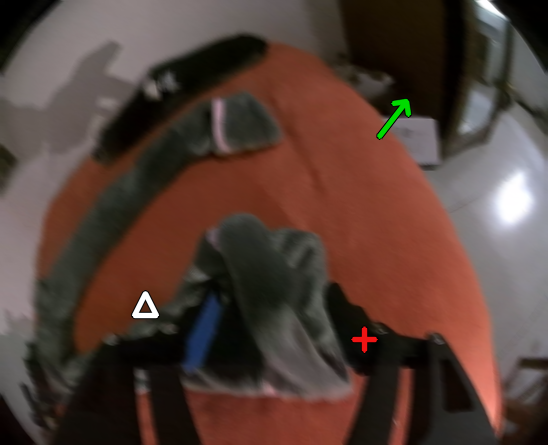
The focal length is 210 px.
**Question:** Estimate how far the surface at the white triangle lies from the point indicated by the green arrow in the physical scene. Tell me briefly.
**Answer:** Approximately 0.852 m.

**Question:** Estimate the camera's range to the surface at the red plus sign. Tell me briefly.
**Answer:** Close to 0.065 m.

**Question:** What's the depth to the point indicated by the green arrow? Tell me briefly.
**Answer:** Around 0.497 m.

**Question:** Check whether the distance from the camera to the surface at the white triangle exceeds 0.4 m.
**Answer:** no

